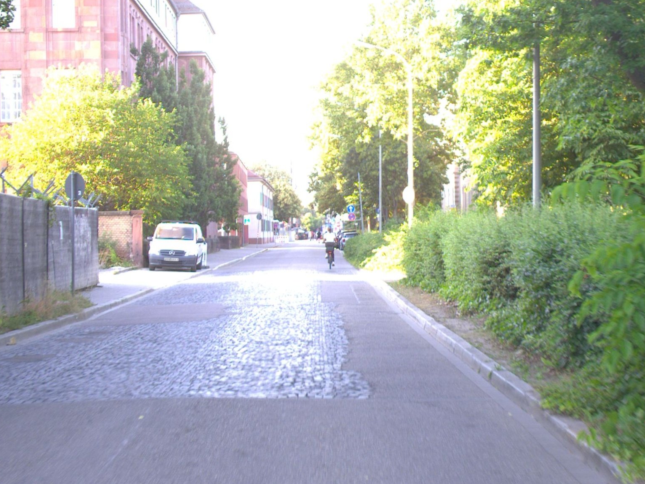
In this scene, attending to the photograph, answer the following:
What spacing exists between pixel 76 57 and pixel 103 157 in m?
12.5

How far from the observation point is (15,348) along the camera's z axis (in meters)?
21.0

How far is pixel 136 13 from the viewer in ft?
239

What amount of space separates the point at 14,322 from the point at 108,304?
11.3m

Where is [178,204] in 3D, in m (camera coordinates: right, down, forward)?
(-5.97, -1.56, 60.01)

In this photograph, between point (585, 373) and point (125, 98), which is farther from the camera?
point (125, 98)

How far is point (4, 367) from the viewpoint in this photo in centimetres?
1874

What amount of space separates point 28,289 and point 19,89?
4796 cm

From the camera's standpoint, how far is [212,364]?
17.7 m

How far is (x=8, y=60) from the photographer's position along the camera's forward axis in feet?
232

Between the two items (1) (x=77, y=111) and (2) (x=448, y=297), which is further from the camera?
(1) (x=77, y=111)

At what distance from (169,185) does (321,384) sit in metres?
45.1

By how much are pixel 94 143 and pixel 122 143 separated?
3.70 feet

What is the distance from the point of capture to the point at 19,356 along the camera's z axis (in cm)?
2080

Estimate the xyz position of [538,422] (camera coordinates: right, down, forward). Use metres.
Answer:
(1.76, 1.47, 11.78)

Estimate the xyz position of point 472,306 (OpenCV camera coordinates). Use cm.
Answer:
(268, 114, 2582)

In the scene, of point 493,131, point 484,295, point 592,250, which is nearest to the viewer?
point 592,250

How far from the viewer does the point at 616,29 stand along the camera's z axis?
2350 centimetres

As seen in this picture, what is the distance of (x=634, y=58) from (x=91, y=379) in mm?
12837

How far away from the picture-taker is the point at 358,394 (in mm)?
14169

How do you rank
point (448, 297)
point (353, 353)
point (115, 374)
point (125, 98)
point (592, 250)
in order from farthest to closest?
point (125, 98)
point (448, 297)
point (353, 353)
point (115, 374)
point (592, 250)

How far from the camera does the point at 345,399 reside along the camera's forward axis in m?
13.8
